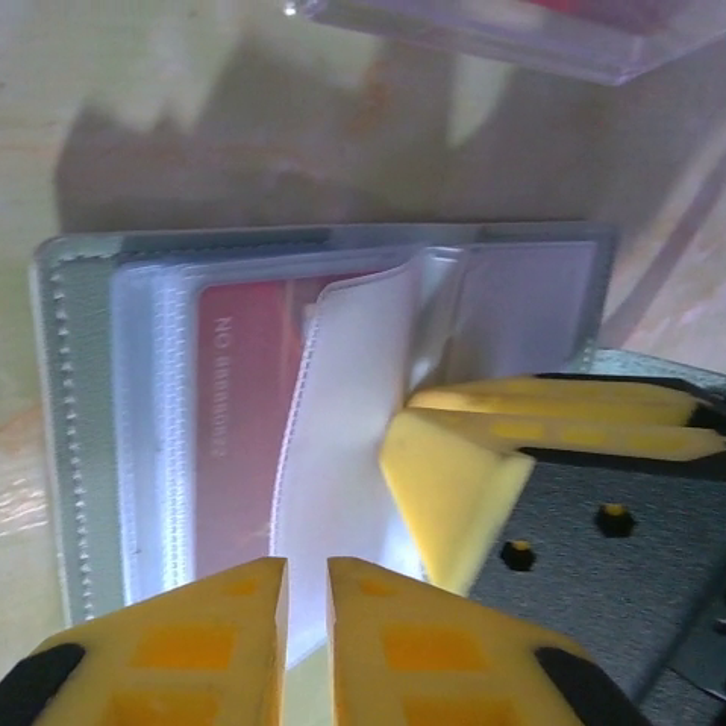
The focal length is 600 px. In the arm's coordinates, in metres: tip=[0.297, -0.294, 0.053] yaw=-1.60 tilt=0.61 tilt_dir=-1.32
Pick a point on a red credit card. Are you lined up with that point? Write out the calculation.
Red credit card: at (250, 334)
Going straight down, the gripper lands at: (223, 467)
Offset right in the image: about 0.006 m
Offset up in the image: about 0.027 m
Image right, in the arm's axes = (cos(yaw), sin(yaw)) = (cos(-1.60), sin(-1.60)) = (-0.029, -1.000)
Image up, in the arm's axes = (-sin(yaw), cos(yaw)) = (1.000, -0.029)
Move = offset right * image right + offset up * image up = 0.006 * (-0.029, -1.000) + 0.027 * (1.000, -0.029) = (0.027, -0.007) m
Target = tip + move = (0.297, -0.294) + (0.027, -0.007) = (0.324, -0.301) m
Distance to move = sqrt(0.027^2 + (-0.007)^2) = 0.028 m
Lined up (within 0.02 m)? 0.028 >= 0.02, so no
